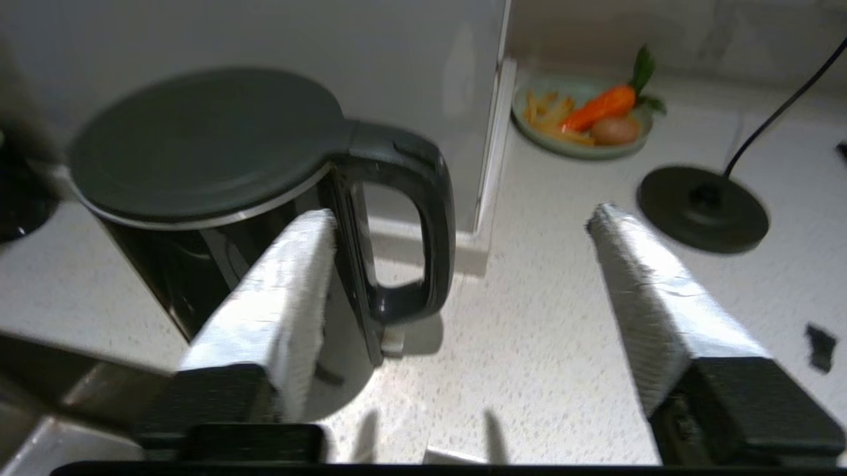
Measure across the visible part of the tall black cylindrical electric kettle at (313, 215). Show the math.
Physical span ≈ 17.5 cm
Endpoints: (74, 183), (454, 234)
Apparent span = √((454 - 74)² + (234 - 183)²) = 383 px
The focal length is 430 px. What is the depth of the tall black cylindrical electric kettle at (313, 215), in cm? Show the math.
Distance from the camera = focal length × physical span / apparent span = 430 × 17.5 / 383 = 19.6 cm
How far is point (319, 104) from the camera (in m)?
0.22
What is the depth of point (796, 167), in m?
0.57
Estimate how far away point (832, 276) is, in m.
0.45
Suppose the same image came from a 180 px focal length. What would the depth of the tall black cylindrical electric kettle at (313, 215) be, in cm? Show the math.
Distance from the camera = focal length × physical span / apparent span = 180 × 17.5 / 383 = 8.2 cm
